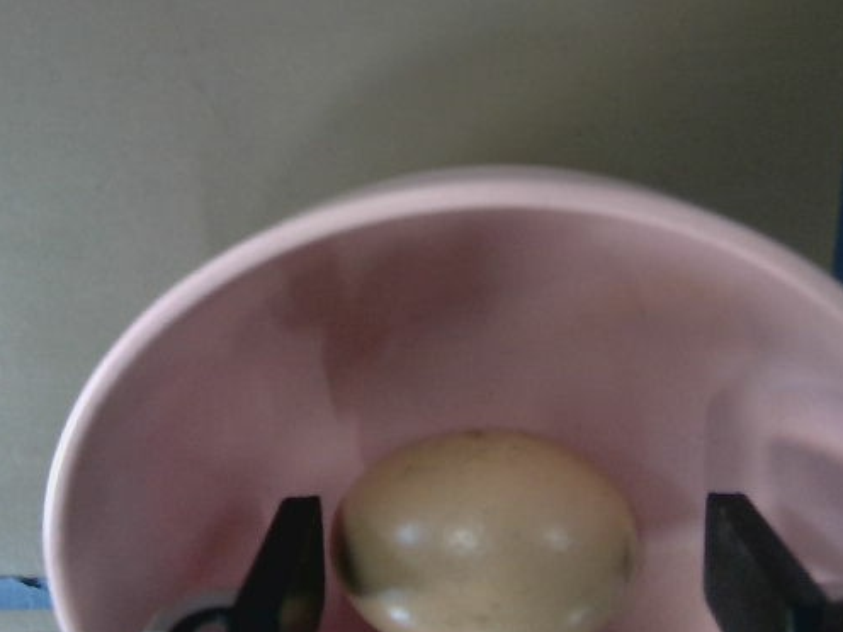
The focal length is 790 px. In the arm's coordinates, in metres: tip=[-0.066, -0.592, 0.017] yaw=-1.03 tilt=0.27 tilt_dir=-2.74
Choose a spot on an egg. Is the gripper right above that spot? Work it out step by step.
Egg: at (488, 536)
Where the gripper would land: (510, 527)
Offset right in the picture ≈ -0.004 m
Offset up in the picture ≈ 0.014 m
Picture right, in the arm's axes = (cos(yaw), sin(yaw)) = (cos(-1.03), sin(-1.03)) = (0.515, -0.857)
Picture up, in the arm's axes = (-sin(yaw), cos(yaw)) = (0.857, 0.515)
Move = offset right * picture right + offset up * picture up = -0.004 * (0.515, -0.857) + 0.014 * (0.857, 0.515) = (0.010, 0.011) m
New position = tip + move = (-0.066, -0.592) + (0.010, 0.011) = (-0.056, -0.581) m
Distance to move = sqrt(0.010^2 + 0.011^2) = 0.015 m
Lined up (within 0.02 m)? 0.015 < 0.02, so yes
